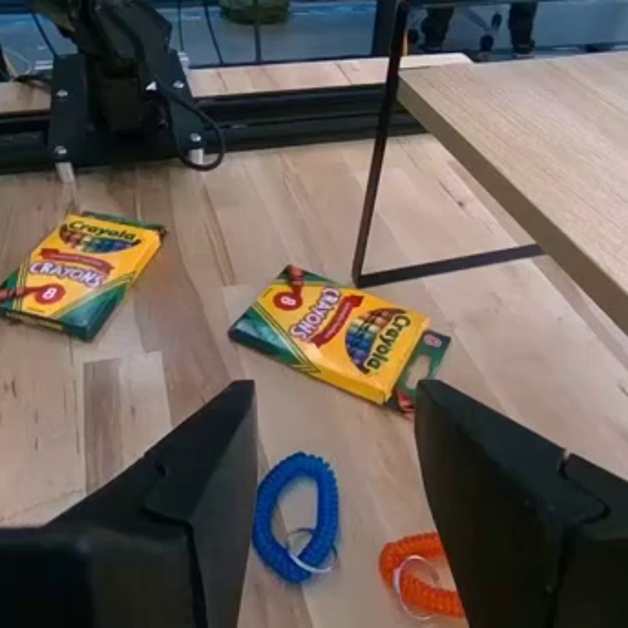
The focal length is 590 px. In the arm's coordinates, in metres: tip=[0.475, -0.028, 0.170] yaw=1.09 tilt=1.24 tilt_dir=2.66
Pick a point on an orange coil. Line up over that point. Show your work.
Orange coil: pixel (439, 601)
Spot straight below the gripper: below the image
Offset right in the image ~ 0.048 m
Offset up in the image ~ 0.036 m
Image right, in the arm's axes = (cos(yaw), sin(yaw)) = (cos(1.09), sin(1.09)) = (0.462, 0.887)
Image up, in the arm's axes = (-sin(yaw), cos(yaw)) = (-0.887, 0.462)
Move = offset right * image right + offset up * image up = 0.048 * (0.462, 0.887) + 0.036 * (-0.887, 0.462) = (-0.010, 0.059) m
Goal = tip + move = (0.475, -0.028) + (-0.010, 0.059) = (0.465, 0.031) m
Distance to move = sqrt((-0.010)**2 + 0.059**2) = 0.060 m
Lined up already (within 0.02 m)? 0.060 >= 0.02, so no
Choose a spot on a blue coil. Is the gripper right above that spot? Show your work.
Blue coil: pixel (302, 464)
Spot straight below the gripper: below the image
Offset right in the image ~ -0.009 m
Offset up in the image ~ 0.099 m
Image right, in the arm's axes = (cos(yaw), sin(yaw)) = (cos(1.09), sin(1.09)) = (0.462, 0.887)
Image up, in the arm's axes = (-sin(yaw), cos(yaw)) = (-0.887, 0.462)
Move = offset right * image right + offset up * image up = -0.009 * (0.462, 0.887) + 0.099 * (-0.887, 0.462) = (-0.092, 0.038) m
Goal = tip + move = (0.475, -0.028) + (-0.092, 0.038) = (0.383, 0.010) m
Distance to move = sqrt((-0.092)**2 + 0.038**2) = 0.100 m
Lined up (within 0.02 m)? 0.100 >= 0.02, so no
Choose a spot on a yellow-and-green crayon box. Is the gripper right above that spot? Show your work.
Yellow-and-green crayon box: pixel (325, 327)
Spot straight below the gripper: below the image
Offset right in the image ~ 0.006 m
Offset up in the image ~ 0.187 m
Image right, in the arm's axes = (cos(yaw), sin(yaw)) = (cos(1.09), sin(1.09)) = (0.462, 0.887)
Image up, in the arm's axes = (-sin(yaw), cos(yaw)) = (-0.887, 0.462)
Move = offset right * image right + offset up * image up = 0.006 * (0.462, 0.887) + 0.187 * (-0.887, 0.462) = (-0.163, 0.092) m
Goal = tip + move = (0.475, -0.028) + (-0.163, 0.092) = (0.312, 0.064) m
Distance to move = sqrt((-0.163)**2 + 0.092**2) = 0.187 m
Lined up (within 0.02 m)? 0.187 >= 0.02, so no
